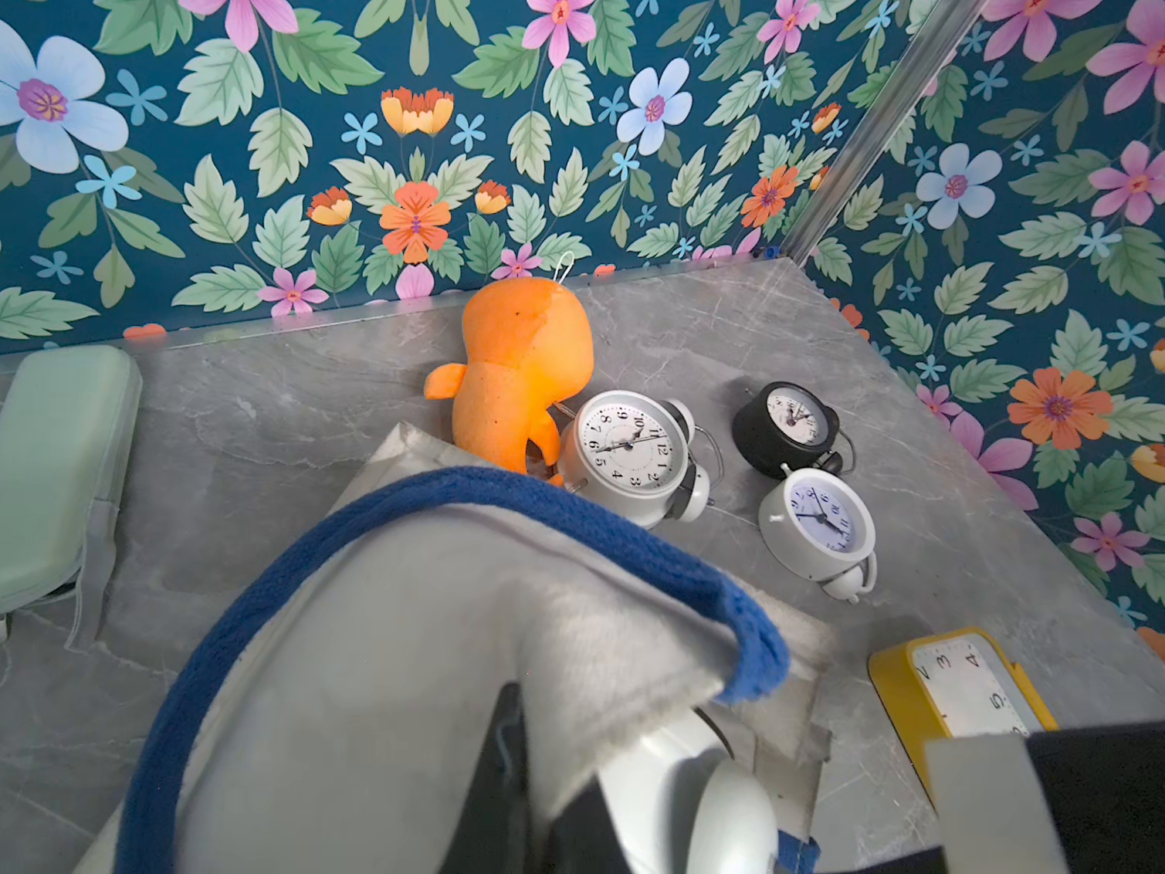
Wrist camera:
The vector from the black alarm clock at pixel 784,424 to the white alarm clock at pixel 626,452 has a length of 16 centimeters.
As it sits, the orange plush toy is 10 centimeters tall.
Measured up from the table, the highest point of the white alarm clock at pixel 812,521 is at 6 centimeters.
